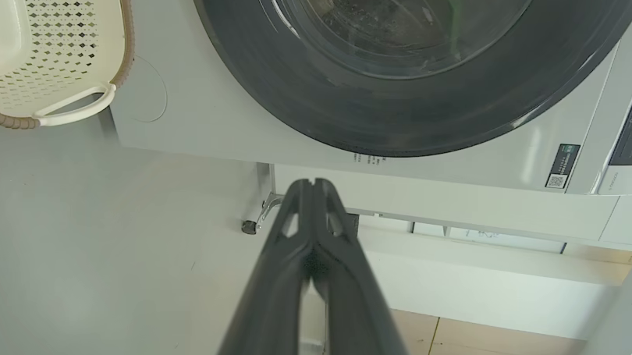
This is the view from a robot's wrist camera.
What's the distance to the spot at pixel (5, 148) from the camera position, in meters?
~0.500 m
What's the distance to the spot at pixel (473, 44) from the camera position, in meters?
~0.464 m
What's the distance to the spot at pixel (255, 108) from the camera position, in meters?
~0.540 m
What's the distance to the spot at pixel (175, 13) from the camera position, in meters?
~0.488 m
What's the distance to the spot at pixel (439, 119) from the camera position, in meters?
~0.484 m
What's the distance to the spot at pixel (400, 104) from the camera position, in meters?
~0.493 m
